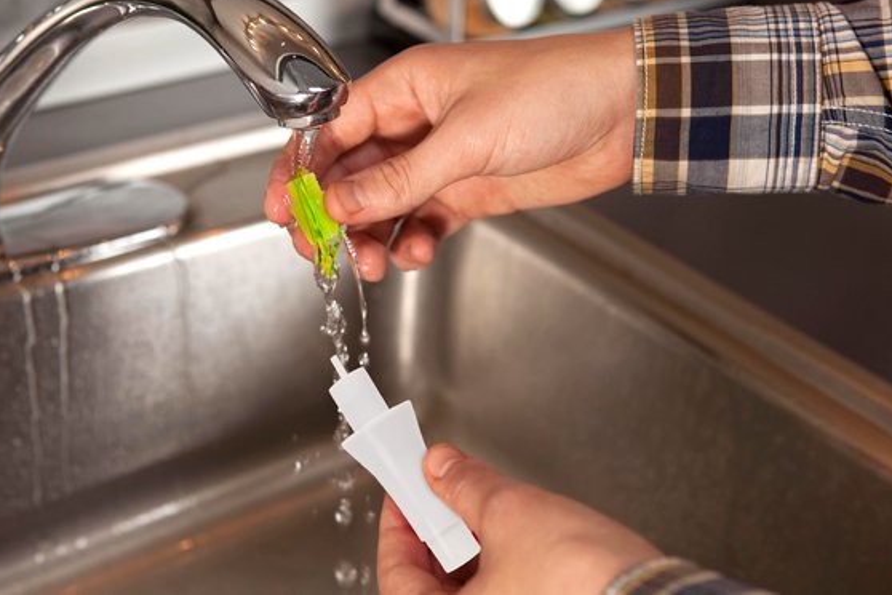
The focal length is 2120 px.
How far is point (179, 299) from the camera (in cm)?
99.9
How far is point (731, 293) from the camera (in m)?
0.965
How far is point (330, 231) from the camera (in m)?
0.833
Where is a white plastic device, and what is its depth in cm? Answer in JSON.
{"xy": [400, 464], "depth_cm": 78.3}
